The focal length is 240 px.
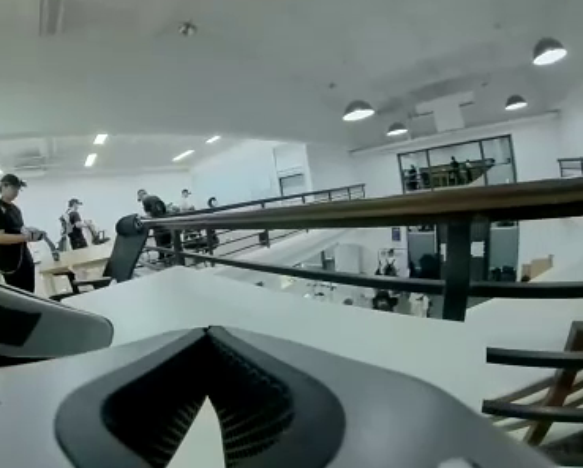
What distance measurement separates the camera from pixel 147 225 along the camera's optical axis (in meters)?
1.467

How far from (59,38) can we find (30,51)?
347mm

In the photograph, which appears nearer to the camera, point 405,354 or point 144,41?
point 405,354

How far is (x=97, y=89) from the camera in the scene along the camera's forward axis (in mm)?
1735

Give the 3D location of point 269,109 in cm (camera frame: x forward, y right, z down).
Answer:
(364.5, -27.2, -201.2)

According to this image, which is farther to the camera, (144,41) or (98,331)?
(144,41)

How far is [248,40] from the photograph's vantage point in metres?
2.626

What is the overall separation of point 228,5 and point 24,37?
91.37 inches

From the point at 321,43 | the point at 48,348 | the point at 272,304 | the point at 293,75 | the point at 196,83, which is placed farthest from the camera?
the point at 293,75

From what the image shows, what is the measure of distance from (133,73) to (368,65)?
3783 mm

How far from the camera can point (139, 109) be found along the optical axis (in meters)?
2.182

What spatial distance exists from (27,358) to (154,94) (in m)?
3.142

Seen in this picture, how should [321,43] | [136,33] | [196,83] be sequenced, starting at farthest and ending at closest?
1. [321,43]
2. [196,83]
3. [136,33]

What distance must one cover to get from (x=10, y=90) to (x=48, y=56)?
561 millimetres

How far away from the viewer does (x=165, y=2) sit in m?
1.608

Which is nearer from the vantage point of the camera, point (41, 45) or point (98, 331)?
point (98, 331)

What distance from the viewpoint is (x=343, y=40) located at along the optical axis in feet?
10.050

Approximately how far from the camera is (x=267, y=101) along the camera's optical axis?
11.714 ft

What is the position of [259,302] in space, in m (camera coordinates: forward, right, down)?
(0.687, -0.085, 0.200)

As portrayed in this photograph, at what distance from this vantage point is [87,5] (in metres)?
1.171

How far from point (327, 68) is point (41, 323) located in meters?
4.616

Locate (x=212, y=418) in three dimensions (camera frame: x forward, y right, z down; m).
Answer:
(0.295, -0.095, 0.273)

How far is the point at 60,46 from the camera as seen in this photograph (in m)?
1.276
